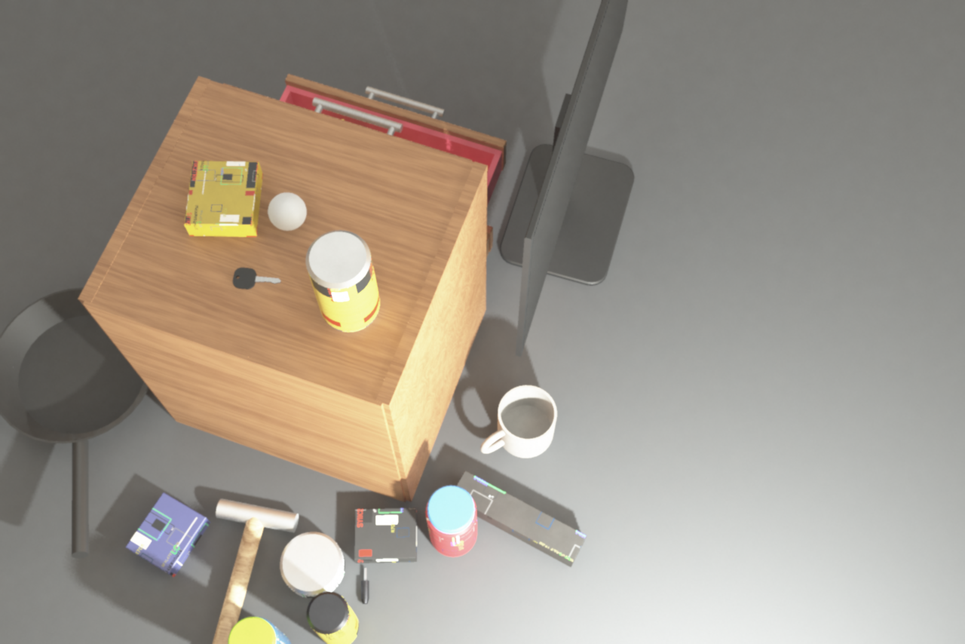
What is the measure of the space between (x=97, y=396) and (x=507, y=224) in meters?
0.66

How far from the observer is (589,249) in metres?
1.75

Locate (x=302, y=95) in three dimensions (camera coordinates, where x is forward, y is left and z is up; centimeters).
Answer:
(160.3, 25.2, 31.8)

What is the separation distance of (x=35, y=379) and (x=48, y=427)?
0.258 ft

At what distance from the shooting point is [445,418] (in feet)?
5.45

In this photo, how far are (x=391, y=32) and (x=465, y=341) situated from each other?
61.1 cm

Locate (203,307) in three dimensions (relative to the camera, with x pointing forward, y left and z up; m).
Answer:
(1.266, 0.309, 0.016)

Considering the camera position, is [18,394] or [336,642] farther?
[18,394]

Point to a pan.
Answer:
(65, 387)

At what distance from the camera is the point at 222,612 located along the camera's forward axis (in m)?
1.53

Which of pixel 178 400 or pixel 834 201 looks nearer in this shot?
pixel 178 400

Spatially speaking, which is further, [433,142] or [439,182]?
[433,142]

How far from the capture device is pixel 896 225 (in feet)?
5.85

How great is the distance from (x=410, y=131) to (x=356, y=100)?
0.09 m

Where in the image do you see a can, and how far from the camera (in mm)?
(312,564), 1542 mm

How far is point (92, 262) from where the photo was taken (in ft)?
5.76

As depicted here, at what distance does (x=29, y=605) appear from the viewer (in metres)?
1.55

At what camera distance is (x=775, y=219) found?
1.79 meters

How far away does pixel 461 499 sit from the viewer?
1458 mm
